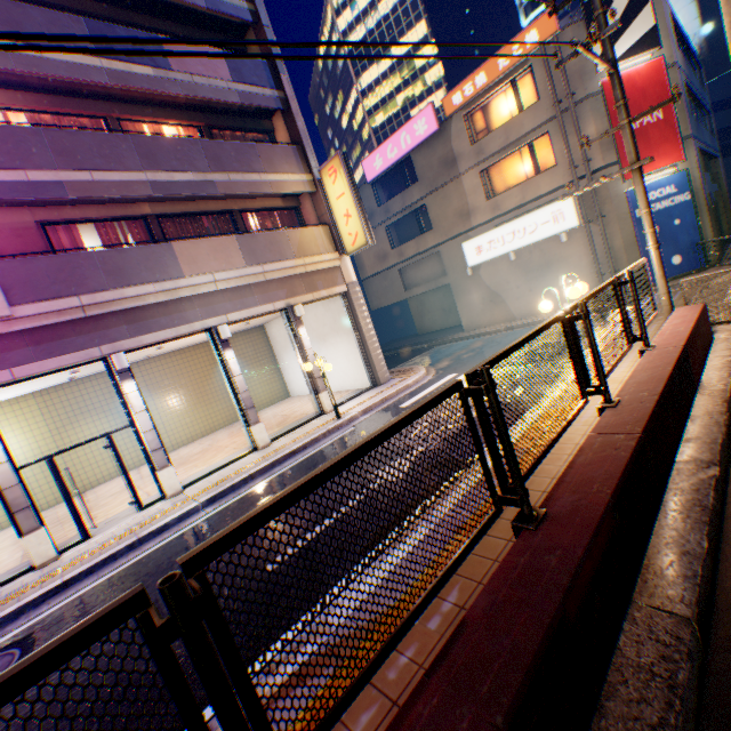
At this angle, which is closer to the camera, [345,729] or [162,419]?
[345,729]

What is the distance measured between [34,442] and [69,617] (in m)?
10.9

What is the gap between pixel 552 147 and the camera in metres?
17.1

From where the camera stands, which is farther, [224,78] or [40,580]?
[224,78]

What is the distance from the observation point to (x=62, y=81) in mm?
10242

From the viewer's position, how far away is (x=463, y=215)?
21219 mm

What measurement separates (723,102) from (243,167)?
208ft

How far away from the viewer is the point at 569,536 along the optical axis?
2.63 meters

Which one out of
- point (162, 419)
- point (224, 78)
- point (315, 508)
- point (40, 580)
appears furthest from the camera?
point (162, 419)

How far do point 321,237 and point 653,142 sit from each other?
49.1 feet

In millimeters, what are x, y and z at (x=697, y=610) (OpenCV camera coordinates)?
(2411, 1781, 2656)

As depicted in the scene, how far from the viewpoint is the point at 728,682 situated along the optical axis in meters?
2.46

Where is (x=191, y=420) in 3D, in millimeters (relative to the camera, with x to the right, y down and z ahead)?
(-8385, 2667, 17594)

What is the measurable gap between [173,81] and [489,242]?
52.2 feet

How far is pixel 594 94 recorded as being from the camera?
1566 cm

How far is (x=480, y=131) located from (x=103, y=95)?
56.0 ft

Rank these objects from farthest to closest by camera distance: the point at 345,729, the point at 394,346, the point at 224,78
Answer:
the point at 394,346 > the point at 224,78 > the point at 345,729

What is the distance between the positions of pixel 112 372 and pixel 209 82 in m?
9.99

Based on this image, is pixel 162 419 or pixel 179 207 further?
pixel 162 419

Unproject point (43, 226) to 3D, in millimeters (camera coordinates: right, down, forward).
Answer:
(-8886, -3835, 10102)

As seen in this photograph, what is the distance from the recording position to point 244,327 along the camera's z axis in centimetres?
1758

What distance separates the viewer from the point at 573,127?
16.0 metres

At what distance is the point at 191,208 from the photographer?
12594mm
